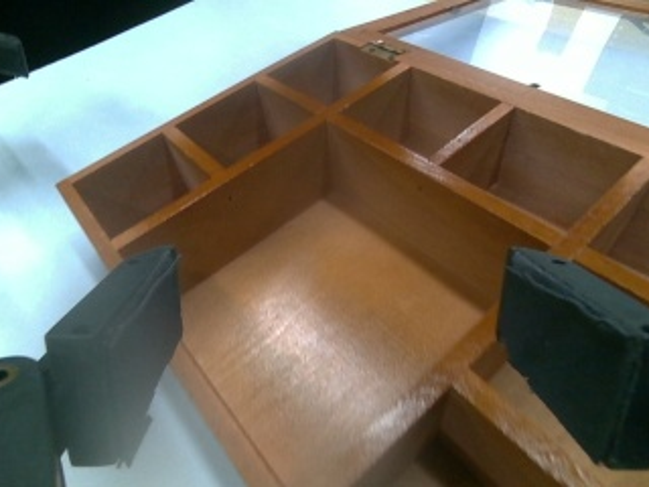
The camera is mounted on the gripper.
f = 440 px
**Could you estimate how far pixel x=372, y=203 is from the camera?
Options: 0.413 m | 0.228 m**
0.228 m

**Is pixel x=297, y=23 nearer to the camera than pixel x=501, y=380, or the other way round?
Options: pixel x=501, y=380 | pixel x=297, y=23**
pixel x=501, y=380

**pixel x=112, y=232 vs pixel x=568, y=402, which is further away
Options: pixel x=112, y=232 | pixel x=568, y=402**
pixel x=112, y=232

